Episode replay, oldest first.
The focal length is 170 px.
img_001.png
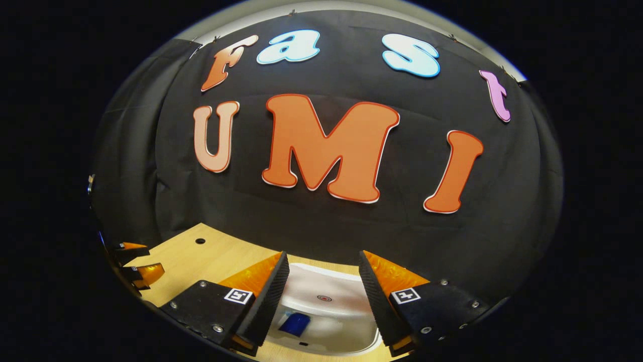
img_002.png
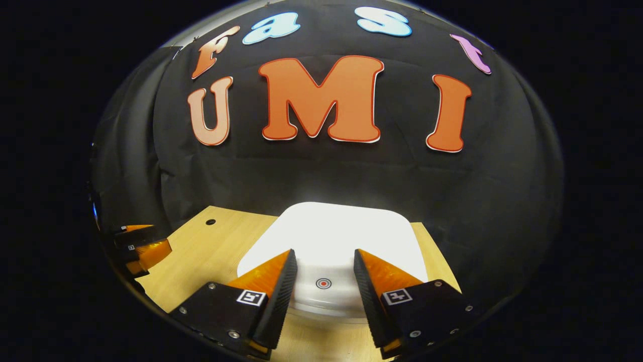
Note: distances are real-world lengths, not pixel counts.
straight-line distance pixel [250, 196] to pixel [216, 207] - 0.323 metres
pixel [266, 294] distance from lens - 0.068 metres
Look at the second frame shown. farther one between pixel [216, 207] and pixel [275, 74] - pixel [216, 207]
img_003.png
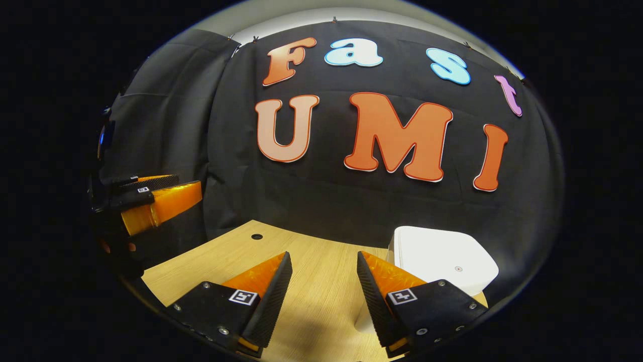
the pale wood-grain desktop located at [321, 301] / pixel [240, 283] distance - 0.390 metres
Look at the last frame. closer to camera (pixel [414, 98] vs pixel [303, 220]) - pixel [414, 98]
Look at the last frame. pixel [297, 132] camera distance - 0.561 metres
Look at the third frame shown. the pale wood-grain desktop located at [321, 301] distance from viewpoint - 0.337 metres
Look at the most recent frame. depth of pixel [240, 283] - 0.082 metres
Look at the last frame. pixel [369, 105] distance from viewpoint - 0.436 metres
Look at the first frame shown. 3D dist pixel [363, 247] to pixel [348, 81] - 0.580 metres
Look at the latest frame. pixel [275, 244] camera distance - 0.639 metres
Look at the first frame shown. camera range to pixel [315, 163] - 0.413 metres
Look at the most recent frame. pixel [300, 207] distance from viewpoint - 0.687 metres
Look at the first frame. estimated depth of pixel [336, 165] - 0.404 metres
